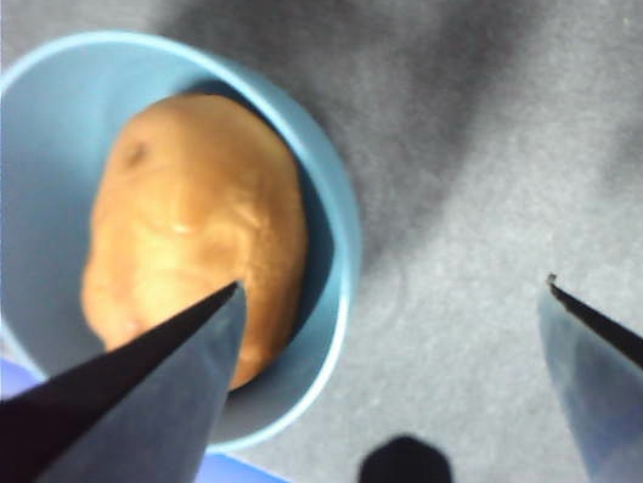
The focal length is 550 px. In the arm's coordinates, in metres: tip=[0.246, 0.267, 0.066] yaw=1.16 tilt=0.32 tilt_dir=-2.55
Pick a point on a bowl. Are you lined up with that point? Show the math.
Bowl: at (74, 90)
Going straight down, the gripper lands at: (441, 234)
Gap right in the picture ≈ -0.101 m
Gap up in the picture ≈ 0.047 m
Picture right, in the arm's axes = (cos(yaw), sin(yaw)) = (cos(1.16), sin(1.16)) = (0.399, 0.917)
Picture up, in the arm's axes = (-sin(yaw), cos(yaw)) = (-0.917, 0.399)
Move = gap right * picture right + gap up * picture up = -0.101 * (0.399, 0.917) + 0.047 * (-0.917, 0.399) = (-0.083, -0.074) m
Target = tip + move = (0.246, 0.267) + (-0.083, -0.074) = (0.163, 0.193) m
Distance to move = sqrt((-0.083)^2 + (-0.074)^2) = 0.111 m
Lined up (within 0.02 m)? 0.111 >= 0.02, so no
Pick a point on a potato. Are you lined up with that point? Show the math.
Potato: at (198, 209)
Going straight down, the gripper lands at: (441, 234)
Gap right in the picture ≈ -0.053 m
Gap up in the picture ≈ 0.017 m
Picture right, in the arm's axes = (cos(yaw), sin(yaw)) = (cos(1.16), sin(1.16)) = (0.399, 0.917)
Picture up, in the arm's axes = (-sin(yaw), cos(yaw)) = (-0.917, 0.399)
Move = gap right * picture right + gap up * picture up = -0.053 * (0.399, 0.917) + 0.017 * (-0.917, 0.399) = (-0.037, -0.042) m
Target = tip + move = (0.246, 0.267) + (-0.037, -0.042) = (0.209, 0.225) m
Distance to move = sqrt((-0.037)^2 + (-0.042)^2) = 0.056 m
Lined up (within 0.02 m)? 0.056 >= 0.02, so no
